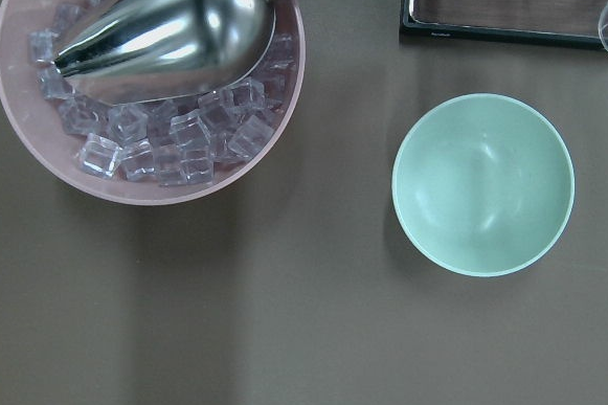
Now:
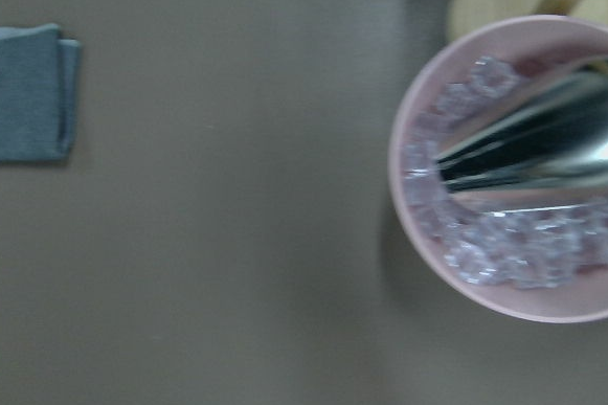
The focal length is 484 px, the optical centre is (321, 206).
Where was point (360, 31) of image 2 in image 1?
out of view
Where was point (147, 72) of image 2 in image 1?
out of view
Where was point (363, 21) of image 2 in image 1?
out of view
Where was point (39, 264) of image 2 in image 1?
out of view
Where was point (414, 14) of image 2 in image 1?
out of view
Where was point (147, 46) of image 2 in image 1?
out of view
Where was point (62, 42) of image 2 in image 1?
out of view
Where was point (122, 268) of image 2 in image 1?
out of view
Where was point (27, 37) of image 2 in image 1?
out of view
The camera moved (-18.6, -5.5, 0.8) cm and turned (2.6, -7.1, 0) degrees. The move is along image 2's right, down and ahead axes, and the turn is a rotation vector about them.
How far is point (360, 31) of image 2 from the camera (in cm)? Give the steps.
Match in image 1: out of view, so can't triangulate
Estimated depth: about 42.7 cm
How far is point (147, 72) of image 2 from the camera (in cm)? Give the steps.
Match in image 1: out of view, so can't triangulate
Estimated depth: about 44.6 cm
